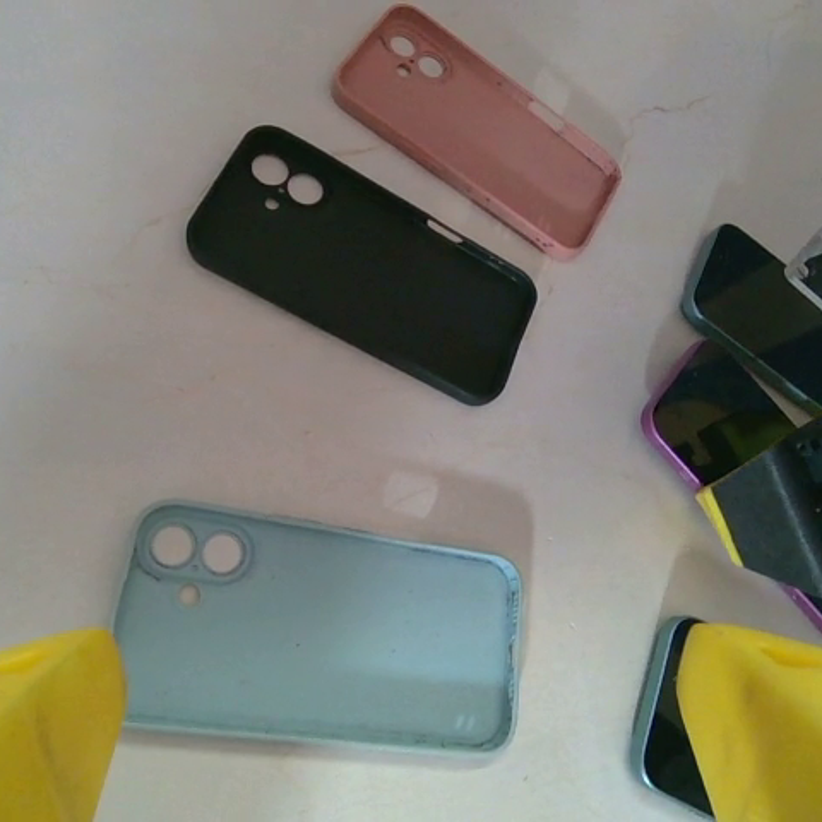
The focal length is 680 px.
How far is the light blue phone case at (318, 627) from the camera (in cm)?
25.6
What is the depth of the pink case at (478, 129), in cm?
34.8
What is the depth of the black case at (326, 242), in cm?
30.0
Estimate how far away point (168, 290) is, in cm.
27.0
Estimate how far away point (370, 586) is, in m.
0.26
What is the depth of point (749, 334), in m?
0.35
